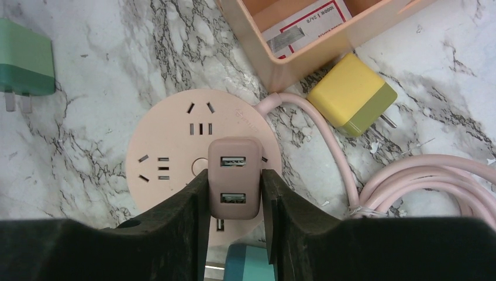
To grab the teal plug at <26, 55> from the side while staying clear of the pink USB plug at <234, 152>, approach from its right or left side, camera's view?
left

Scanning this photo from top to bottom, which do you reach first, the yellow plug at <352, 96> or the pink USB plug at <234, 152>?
the yellow plug

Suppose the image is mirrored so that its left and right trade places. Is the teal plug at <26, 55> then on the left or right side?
right

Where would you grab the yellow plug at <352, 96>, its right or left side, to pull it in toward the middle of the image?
left

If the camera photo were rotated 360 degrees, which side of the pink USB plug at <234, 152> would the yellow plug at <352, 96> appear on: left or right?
right

